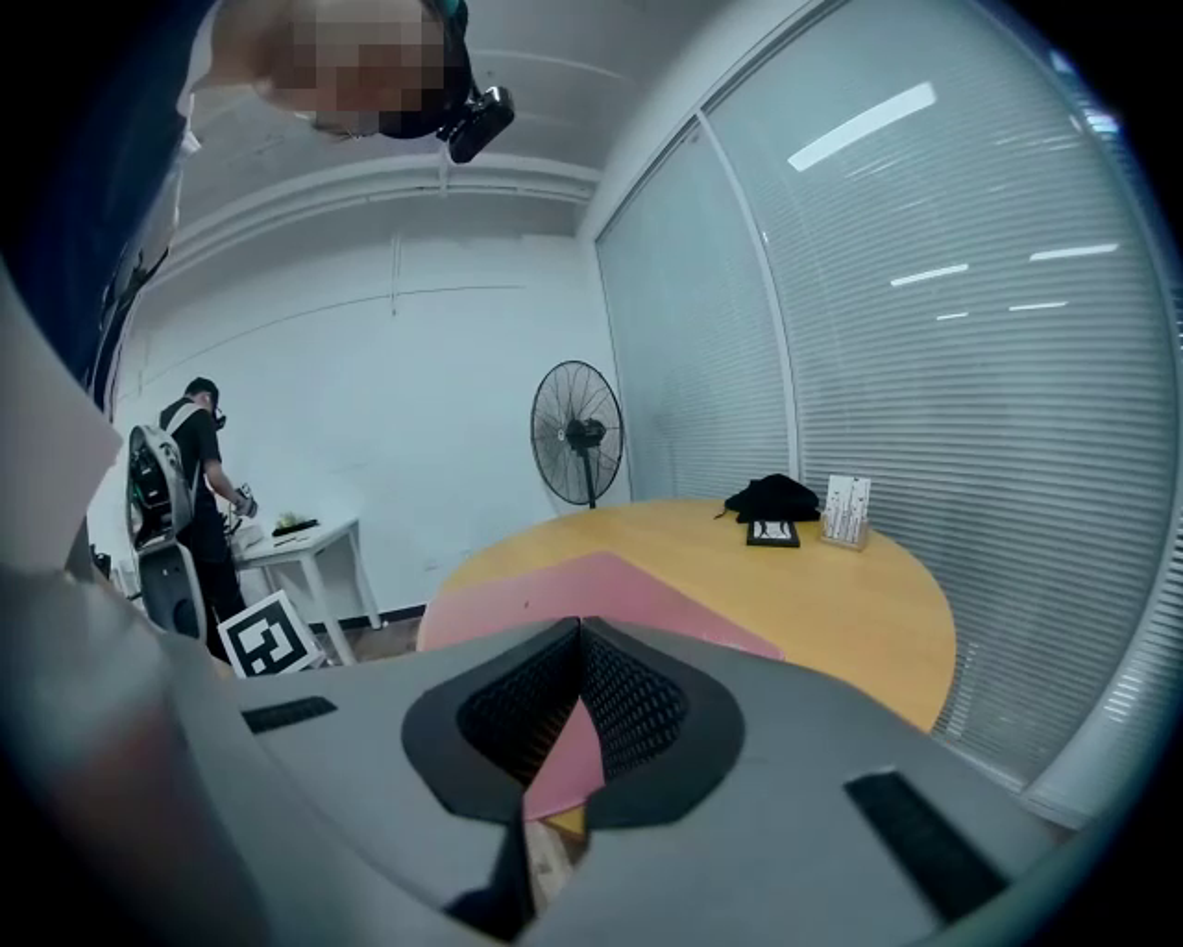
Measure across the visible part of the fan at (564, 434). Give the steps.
True span ≈ 47.8 cm
Edges: (533, 434), (621, 434)
Span in the image = 621 - 533 = 88 px
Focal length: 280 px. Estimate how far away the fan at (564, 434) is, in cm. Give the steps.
Depth = focal length · true span / span in the image = 280 · 47.8 / 88 = 152.1 cm
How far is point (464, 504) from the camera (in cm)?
158.2
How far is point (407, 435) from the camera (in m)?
1.429
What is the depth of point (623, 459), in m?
1.722
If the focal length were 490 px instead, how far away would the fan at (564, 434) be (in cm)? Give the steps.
Depth = focal length · true span / span in the image = 490 · 47.8 / 88 = 266.2 cm
